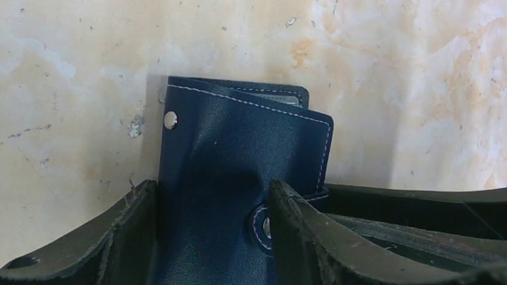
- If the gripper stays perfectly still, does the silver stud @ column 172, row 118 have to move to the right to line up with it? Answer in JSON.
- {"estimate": true}
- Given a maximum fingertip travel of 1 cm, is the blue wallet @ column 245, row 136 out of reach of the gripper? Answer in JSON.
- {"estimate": true}
